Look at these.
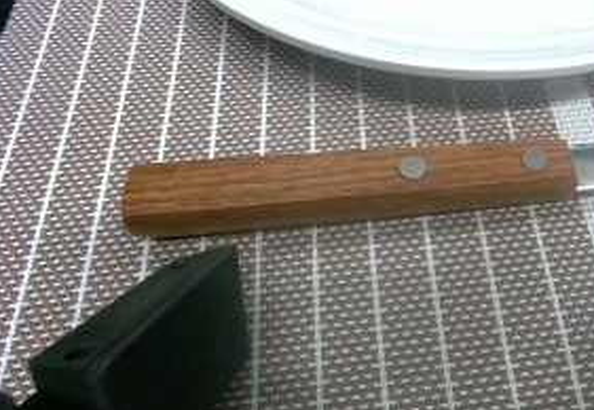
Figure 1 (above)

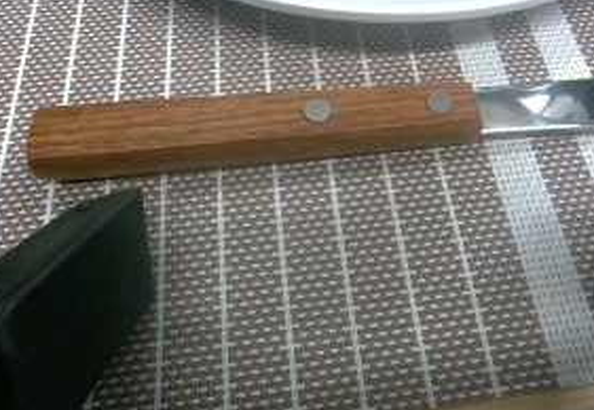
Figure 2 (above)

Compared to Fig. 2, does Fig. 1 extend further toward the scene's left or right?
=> Left.
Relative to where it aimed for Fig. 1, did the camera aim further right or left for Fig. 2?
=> Right.
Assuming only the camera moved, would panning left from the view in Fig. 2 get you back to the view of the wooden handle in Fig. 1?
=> Yes.
